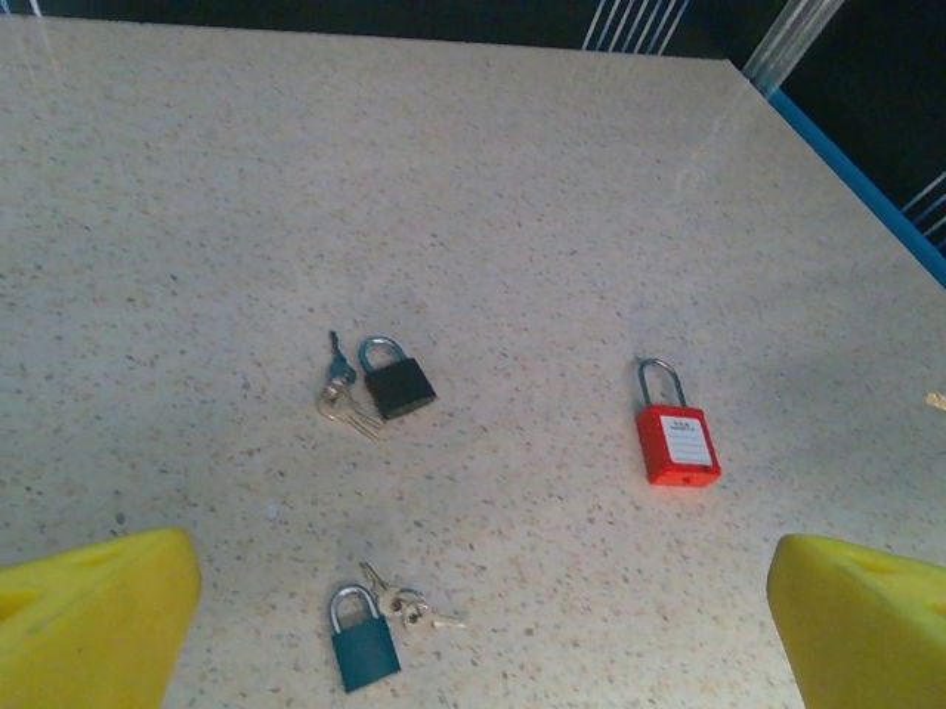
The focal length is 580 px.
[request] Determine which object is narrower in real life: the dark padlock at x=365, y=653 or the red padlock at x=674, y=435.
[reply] The dark padlock
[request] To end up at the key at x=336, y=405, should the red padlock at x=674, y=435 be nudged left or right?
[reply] Left
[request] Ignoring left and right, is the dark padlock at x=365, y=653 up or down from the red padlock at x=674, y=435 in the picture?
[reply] Down
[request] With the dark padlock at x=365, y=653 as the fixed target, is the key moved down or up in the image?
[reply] Down
